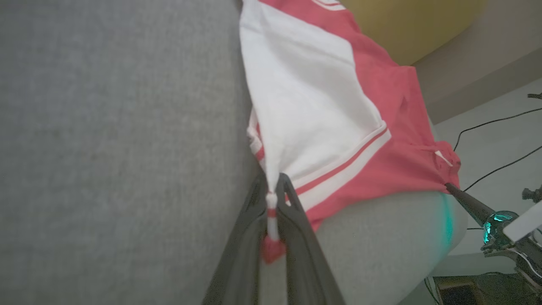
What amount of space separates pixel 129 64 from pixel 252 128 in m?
0.062

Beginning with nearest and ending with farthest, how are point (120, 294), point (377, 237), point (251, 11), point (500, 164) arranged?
point (120, 294), point (251, 11), point (377, 237), point (500, 164)

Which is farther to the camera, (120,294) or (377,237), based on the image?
(377,237)

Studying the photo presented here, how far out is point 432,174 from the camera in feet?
0.885

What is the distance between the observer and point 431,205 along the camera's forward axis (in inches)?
11.52

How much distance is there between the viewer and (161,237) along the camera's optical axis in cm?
8.0

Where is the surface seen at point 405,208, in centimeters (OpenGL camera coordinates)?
(15.4, -5.4, -23.3)

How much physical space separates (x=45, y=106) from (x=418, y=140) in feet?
1.180

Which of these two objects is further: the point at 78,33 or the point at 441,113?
the point at 441,113

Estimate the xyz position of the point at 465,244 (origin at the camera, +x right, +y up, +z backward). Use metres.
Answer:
(0.738, -0.315, -0.752)

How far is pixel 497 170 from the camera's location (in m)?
0.725

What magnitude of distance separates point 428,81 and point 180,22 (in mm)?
877

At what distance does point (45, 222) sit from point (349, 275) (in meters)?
0.168

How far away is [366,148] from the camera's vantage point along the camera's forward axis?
0.164 m

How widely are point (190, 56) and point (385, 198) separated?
207 mm

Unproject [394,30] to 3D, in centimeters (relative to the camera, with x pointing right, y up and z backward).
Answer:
(35.7, 38.1, -58.3)

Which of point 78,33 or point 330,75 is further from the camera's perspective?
point 330,75

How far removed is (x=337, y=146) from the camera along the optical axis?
0.477ft

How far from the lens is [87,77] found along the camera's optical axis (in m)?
0.077

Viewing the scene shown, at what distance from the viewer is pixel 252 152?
11.3cm

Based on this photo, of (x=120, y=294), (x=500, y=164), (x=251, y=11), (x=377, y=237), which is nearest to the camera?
(x=120, y=294)

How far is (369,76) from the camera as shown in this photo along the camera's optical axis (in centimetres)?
22.8

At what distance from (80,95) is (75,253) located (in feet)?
0.184
